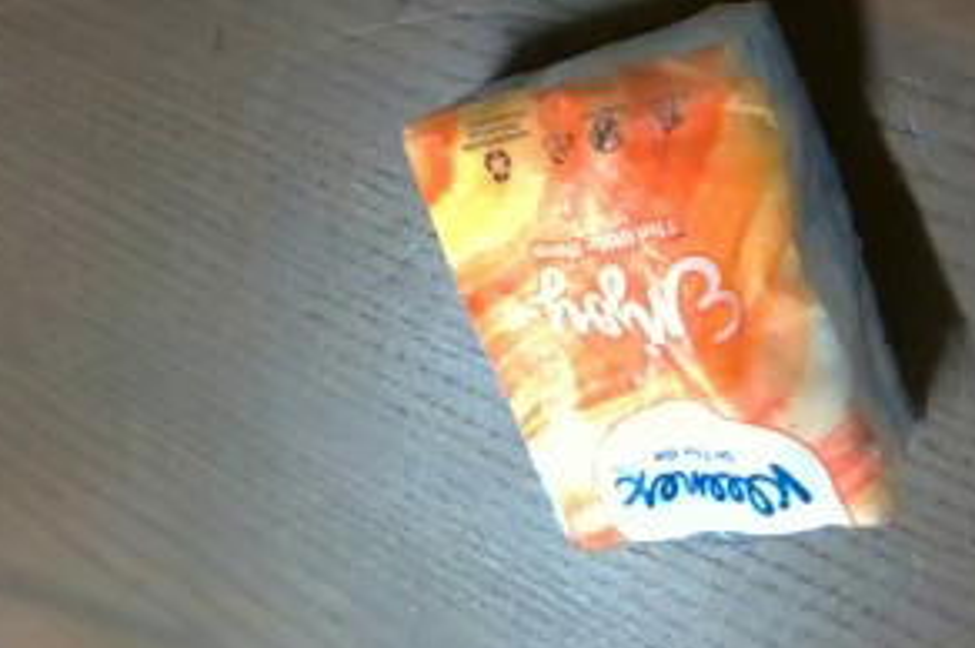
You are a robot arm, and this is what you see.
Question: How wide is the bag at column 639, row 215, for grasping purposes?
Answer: It measures about 2.1 inches.

